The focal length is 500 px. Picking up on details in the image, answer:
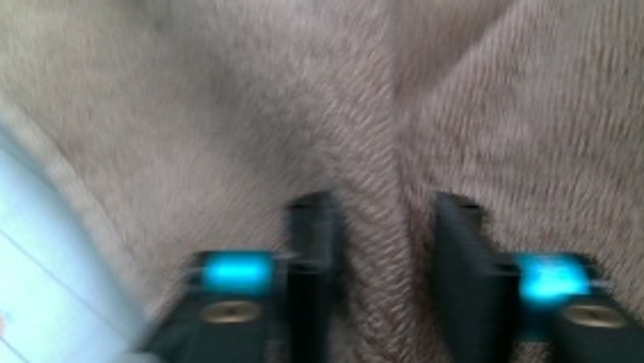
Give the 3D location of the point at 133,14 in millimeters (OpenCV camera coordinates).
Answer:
(-61, -54, 165)

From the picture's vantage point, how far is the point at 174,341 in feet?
0.22

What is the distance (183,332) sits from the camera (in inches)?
2.73

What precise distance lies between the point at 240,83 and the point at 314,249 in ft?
0.21

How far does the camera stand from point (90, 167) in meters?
0.14

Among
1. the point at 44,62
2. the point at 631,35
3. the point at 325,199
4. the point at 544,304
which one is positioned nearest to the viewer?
the point at 544,304

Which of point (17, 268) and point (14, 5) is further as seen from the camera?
point (14, 5)

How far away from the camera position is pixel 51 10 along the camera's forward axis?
16.7cm

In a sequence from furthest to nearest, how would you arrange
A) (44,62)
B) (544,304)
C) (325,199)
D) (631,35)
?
(44,62) → (631,35) → (325,199) → (544,304)

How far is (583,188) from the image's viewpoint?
12.8 cm

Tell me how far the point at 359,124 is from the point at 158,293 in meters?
0.06

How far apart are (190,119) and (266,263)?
3.03 inches

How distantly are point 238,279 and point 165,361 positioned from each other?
0.02 meters

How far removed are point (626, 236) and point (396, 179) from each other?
0.201 ft

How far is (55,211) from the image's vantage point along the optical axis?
15.2 cm

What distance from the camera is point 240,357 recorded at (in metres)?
0.06

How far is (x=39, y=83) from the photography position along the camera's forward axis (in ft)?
0.49

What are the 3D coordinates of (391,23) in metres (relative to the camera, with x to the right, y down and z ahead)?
(0.021, -0.047, 0.151)

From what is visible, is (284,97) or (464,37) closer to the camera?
(284,97)

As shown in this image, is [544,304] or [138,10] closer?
[544,304]

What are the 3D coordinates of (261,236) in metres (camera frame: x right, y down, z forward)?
(-0.015, 0.013, 0.119)

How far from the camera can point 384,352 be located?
0.293 ft

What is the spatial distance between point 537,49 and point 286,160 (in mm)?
83
